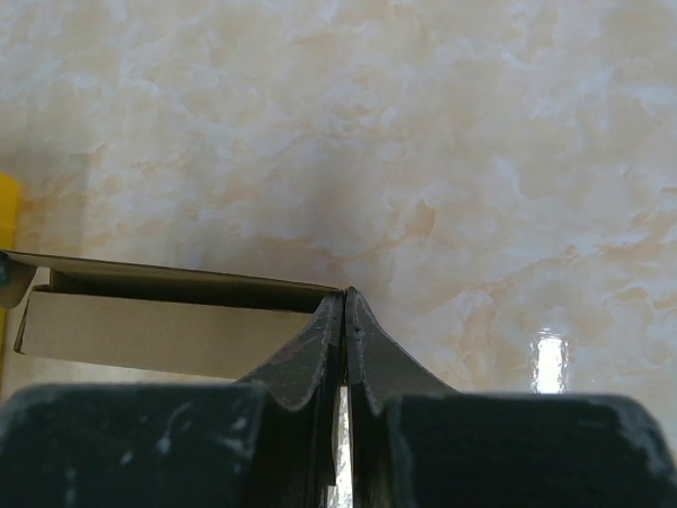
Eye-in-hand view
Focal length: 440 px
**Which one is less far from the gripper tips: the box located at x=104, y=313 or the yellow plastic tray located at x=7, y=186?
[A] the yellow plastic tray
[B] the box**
B

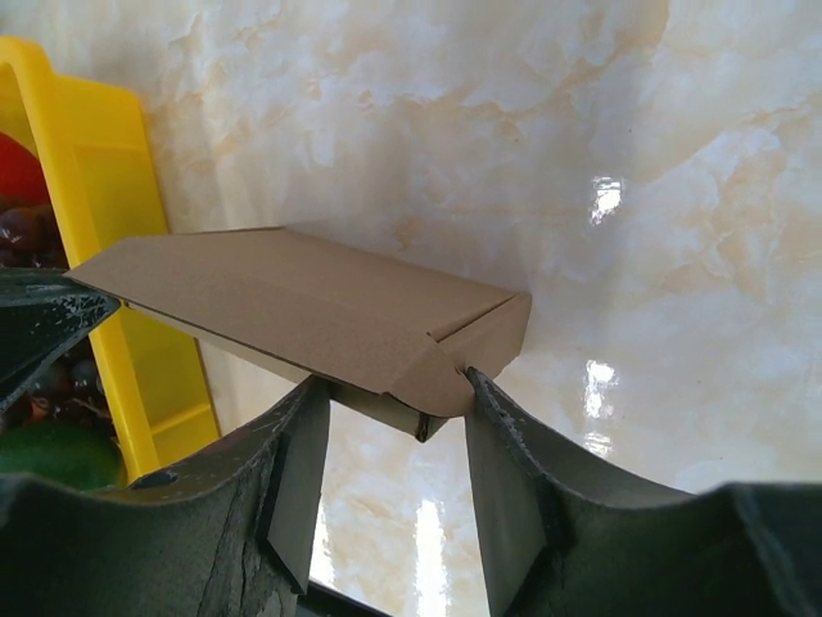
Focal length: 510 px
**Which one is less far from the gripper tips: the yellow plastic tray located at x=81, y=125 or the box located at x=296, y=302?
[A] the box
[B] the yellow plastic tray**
A

